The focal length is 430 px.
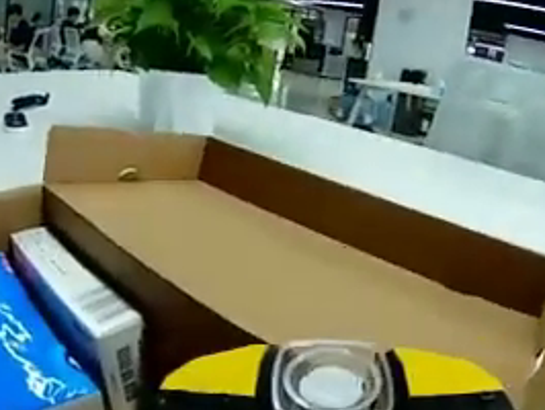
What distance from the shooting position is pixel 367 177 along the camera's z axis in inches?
27.88

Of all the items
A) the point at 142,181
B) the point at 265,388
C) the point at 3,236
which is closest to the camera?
the point at 265,388

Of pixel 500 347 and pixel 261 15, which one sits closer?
pixel 500 347

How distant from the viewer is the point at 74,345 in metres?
0.19

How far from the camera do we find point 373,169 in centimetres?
75.6

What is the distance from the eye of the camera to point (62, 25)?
15.616ft

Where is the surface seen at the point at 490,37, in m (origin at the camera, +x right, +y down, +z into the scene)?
(2.601, -1.967, 4.410)

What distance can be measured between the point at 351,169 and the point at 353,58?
4662mm

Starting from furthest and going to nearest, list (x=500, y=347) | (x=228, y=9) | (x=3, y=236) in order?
(x=228, y=9) → (x=3, y=236) → (x=500, y=347)

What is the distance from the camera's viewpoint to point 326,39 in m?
5.01

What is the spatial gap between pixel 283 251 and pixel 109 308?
0.11 metres

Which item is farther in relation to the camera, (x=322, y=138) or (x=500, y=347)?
(x=322, y=138)

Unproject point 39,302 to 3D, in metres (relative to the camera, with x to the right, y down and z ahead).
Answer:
(-0.133, 0.058, 0.217)

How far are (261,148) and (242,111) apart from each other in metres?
0.40

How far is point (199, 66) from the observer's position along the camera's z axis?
661 mm

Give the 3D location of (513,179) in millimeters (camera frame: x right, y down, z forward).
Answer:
(515, -45, 826)

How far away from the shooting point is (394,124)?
4096 millimetres

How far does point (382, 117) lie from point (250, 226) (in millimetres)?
4076

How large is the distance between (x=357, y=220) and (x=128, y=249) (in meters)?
0.16

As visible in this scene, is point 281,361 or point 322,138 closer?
point 281,361

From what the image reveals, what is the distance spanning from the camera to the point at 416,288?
0.809 ft

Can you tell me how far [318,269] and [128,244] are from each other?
105 mm

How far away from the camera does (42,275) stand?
21.1 centimetres
